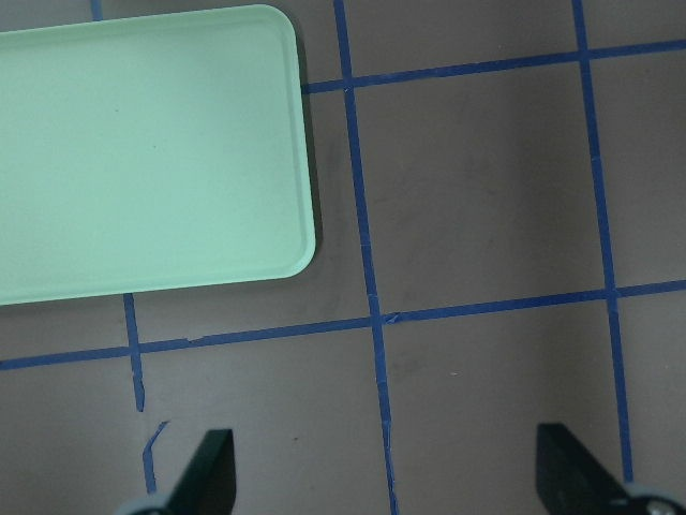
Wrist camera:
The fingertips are 34.1 cm off the work surface.
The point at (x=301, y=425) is 0.0 cm above the work surface.
